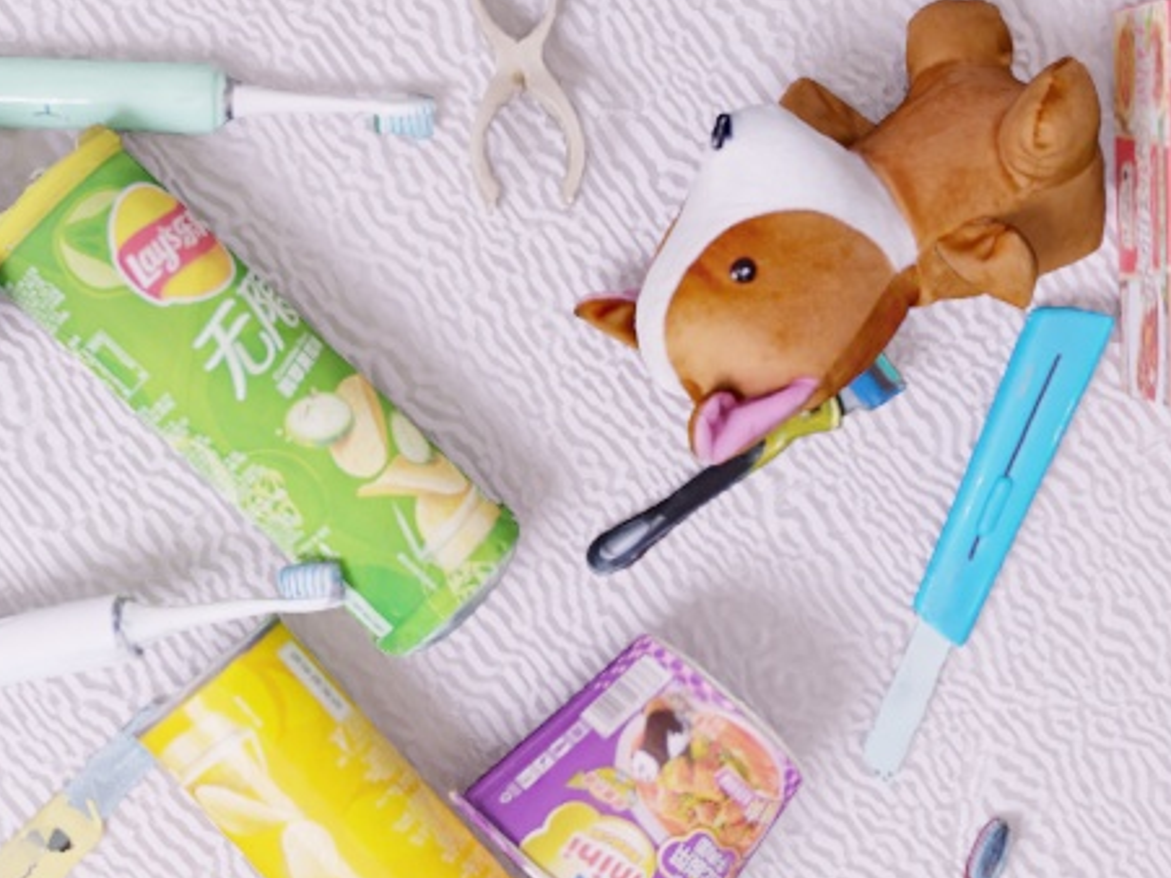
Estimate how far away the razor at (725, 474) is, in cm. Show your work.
Edge pixels: (588, 567), (899, 373)
Real span parallel to the image plane ≈ 14.3 cm
Apparent span = sqrt((899 - 588)^2 + (567 - 373)^2) = 367 px
Focal length ≈ 2380 px
Depth = focal length * real span / apparent span = 2380 * 14.3 / 367 = 92.7 cm
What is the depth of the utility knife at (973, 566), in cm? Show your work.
Edge pixels: (1079, 306), (871, 771)
Real span parallel to the image plane ≈ 20.2 cm
Apparent span = sqrt((1079 - 871)^2 + (771 - 306)^2) = 509 px
Depth = focal length * real span / apparent span = 2380 * 20.2 / 509 = 94.5 cm
